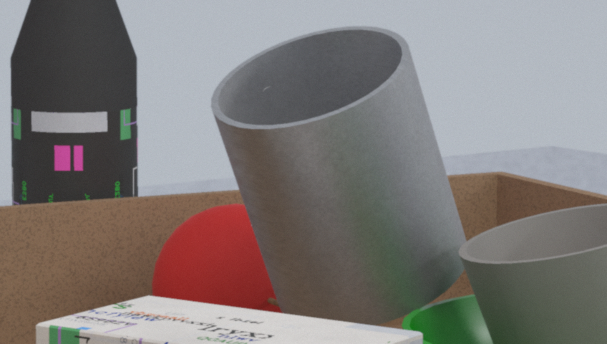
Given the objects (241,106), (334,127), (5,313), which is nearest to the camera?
(334,127)

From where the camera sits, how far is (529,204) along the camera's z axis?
1.193 m

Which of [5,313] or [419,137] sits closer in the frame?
[419,137]

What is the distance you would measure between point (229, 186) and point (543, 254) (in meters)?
5.478

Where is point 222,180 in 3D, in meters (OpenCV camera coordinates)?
(-0.219, 0.022, 6.573)

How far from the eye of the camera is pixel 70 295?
1118 millimetres

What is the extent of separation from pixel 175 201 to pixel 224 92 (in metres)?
0.170

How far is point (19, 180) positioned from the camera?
1.141 meters

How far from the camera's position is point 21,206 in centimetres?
110.5

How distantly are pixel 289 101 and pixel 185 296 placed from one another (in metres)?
0.112

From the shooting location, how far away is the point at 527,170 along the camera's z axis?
679.7 cm

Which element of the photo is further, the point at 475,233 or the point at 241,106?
the point at 475,233

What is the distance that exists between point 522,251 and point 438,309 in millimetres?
41

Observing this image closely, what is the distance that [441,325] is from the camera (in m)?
0.975

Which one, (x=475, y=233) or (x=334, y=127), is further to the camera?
(x=475, y=233)

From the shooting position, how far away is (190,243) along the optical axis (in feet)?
3.508

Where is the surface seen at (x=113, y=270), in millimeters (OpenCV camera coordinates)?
(-89, 46, 1126)

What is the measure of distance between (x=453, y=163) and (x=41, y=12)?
582.4 centimetres

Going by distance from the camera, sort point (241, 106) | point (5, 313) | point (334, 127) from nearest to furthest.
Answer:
point (334, 127), point (241, 106), point (5, 313)

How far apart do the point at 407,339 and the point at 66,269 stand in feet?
1.077

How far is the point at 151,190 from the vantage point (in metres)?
6.379

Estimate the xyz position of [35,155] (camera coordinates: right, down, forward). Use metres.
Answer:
(-0.125, -0.008, 1.132)

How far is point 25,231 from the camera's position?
1.104 meters
